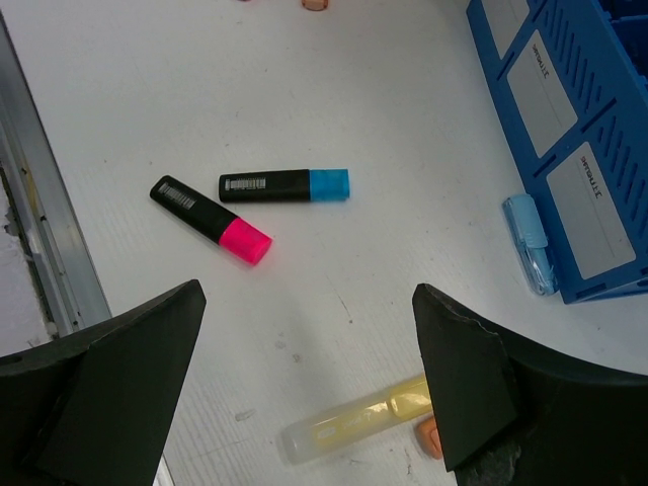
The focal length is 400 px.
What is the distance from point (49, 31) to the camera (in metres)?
0.377

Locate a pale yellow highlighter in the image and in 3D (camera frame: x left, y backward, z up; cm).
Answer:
[354, 425], at (-2.0, -26.2, -11.7)

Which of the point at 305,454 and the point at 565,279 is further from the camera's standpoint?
the point at 565,279

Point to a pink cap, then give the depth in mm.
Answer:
(245, 241), 298 mm

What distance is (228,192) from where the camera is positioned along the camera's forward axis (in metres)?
0.317

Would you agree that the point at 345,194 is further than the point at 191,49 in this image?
No

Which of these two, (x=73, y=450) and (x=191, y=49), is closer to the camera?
(x=73, y=450)

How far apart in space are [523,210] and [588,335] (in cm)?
10.9

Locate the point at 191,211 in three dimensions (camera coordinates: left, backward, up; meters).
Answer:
(0.102, -0.306, 0.029)

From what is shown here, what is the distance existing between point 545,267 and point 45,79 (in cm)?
46.4

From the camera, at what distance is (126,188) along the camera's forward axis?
32.5 centimetres

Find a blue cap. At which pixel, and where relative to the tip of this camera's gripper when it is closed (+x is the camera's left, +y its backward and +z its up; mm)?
(329, 185), offset (-11, -170, 67)

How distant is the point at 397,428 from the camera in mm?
273

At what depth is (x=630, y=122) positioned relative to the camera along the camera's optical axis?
0.777 feet

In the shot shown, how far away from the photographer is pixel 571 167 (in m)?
0.289

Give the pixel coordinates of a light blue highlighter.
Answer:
(532, 243)

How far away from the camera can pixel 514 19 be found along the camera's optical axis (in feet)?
1.083

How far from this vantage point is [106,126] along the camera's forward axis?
34.5 centimetres

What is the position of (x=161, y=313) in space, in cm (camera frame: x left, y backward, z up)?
(4.7, -11.4, -1.9)

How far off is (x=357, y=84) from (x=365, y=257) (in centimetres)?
17.3

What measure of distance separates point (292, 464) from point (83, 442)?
21.5 centimetres
